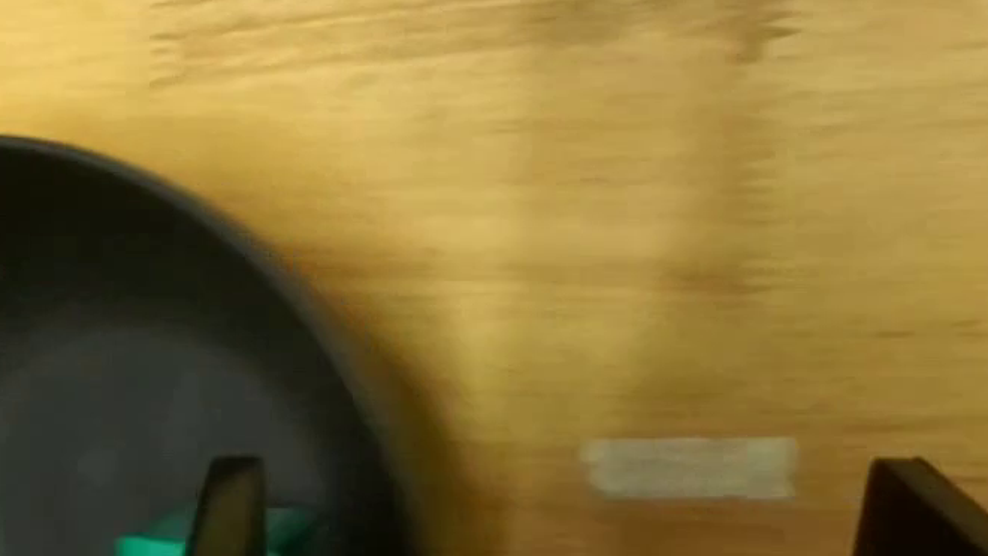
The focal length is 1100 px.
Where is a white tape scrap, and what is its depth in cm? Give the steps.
Position in the image: (640, 467)
Opposite edges: (588, 469), (794, 469)
Apparent span = 794 − 588 = 206 px
Physical span ≈ 4.1 cm
Depth = focal length × physical span ÷ apparent span = 1100 × 4.1 ÷ 206 = 21.9 cm
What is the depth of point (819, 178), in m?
0.210
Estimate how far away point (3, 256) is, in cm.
24.0
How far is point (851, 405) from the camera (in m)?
0.215
